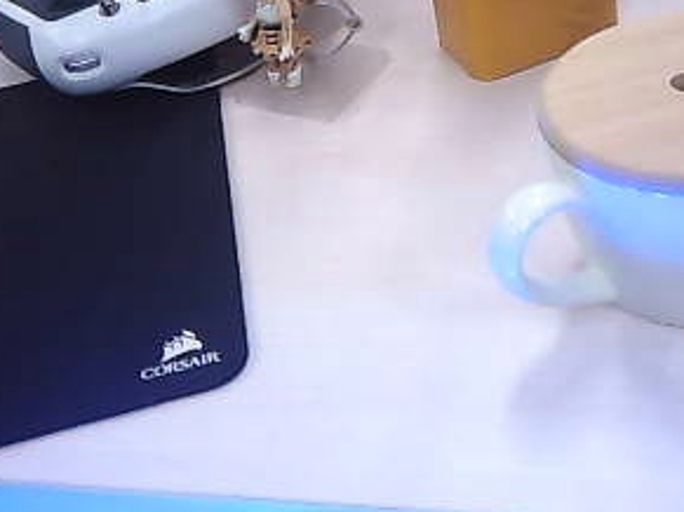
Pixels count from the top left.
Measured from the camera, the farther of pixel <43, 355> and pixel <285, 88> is pixel <285, 88>.
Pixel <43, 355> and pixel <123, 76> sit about 16.7 centimeters from each other.
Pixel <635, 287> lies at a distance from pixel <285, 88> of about 25.1 centimeters.
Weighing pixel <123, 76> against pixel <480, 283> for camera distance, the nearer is pixel <480, 283>.
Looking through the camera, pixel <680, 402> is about 35.4 centimeters away.
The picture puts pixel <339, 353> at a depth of 40.5 centimeters.
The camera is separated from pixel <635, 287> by 36.8 centimeters.
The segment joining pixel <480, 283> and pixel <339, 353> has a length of 6.2 centimeters.
